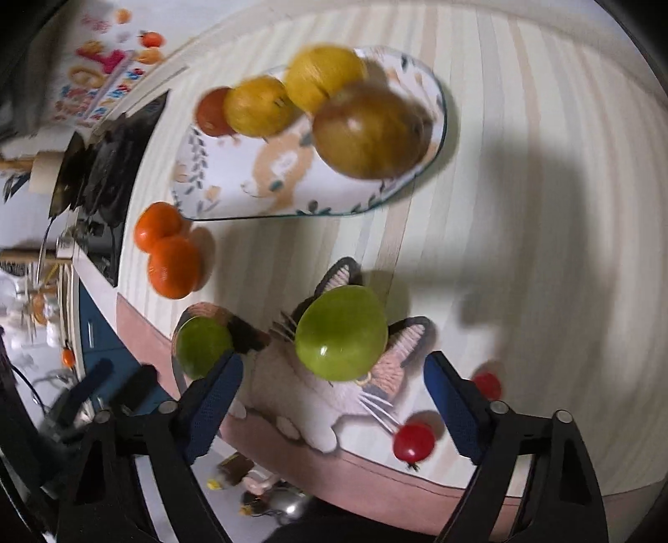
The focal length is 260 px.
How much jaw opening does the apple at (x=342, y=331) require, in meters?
0.058 meters wide.

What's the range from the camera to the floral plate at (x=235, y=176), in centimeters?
It's about 22.2 centimeters away.

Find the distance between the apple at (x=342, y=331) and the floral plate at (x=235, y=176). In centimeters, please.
Approximately 18.3 centimeters.

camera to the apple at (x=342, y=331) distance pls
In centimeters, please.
The depth is 13.9 centimeters.

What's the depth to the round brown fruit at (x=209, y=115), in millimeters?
I'd say 182 millimeters.

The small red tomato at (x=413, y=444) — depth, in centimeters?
The camera is 14.1 centimeters from the small red tomato at (x=413, y=444).

